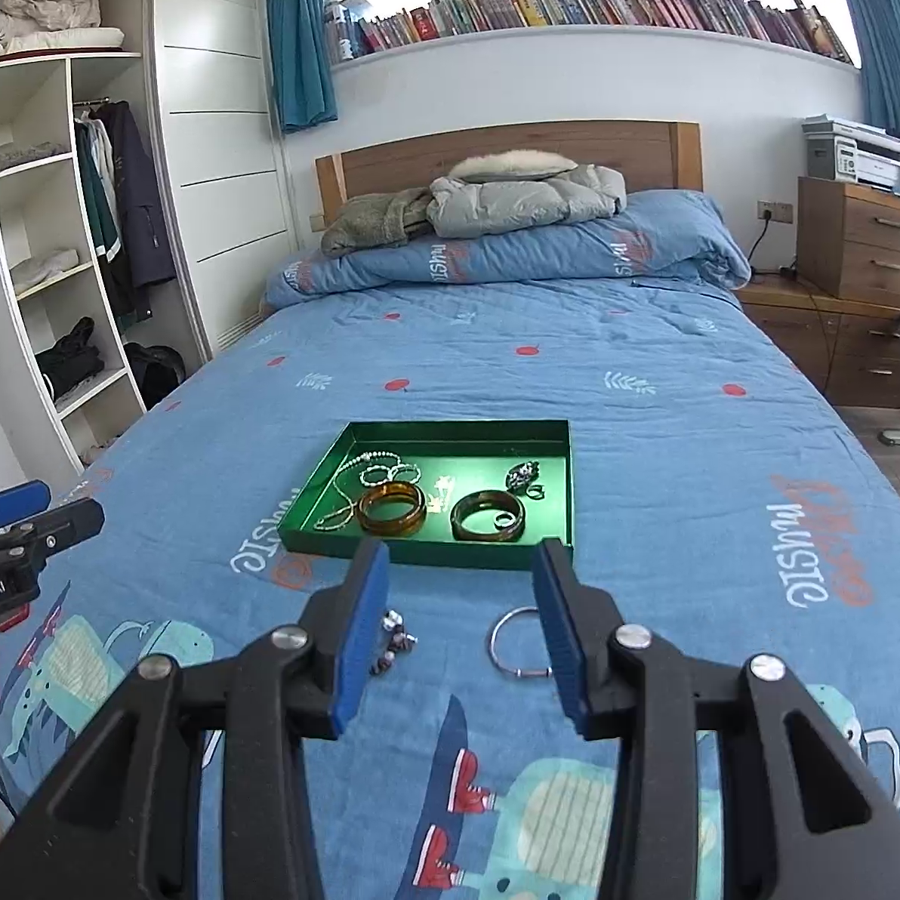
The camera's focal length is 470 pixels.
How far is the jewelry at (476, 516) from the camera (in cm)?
48.9
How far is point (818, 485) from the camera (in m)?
0.432
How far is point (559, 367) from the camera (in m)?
0.781
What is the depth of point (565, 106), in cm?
142.8
